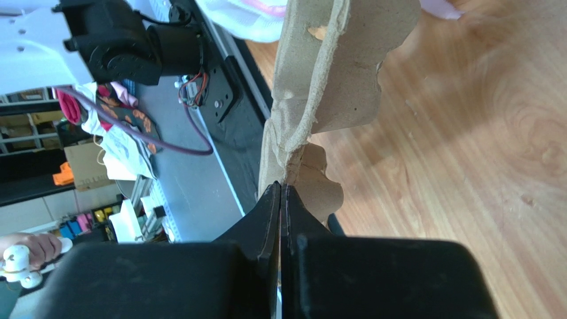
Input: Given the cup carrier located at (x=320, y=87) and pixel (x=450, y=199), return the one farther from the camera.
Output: pixel (x=450, y=199)
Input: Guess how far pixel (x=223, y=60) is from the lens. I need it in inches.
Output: 14.2in
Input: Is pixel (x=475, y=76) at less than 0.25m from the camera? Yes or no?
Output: yes
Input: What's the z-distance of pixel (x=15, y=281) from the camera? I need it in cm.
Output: 67.4cm
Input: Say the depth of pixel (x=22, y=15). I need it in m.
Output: 0.275m
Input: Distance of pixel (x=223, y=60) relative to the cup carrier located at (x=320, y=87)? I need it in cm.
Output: 27.3cm
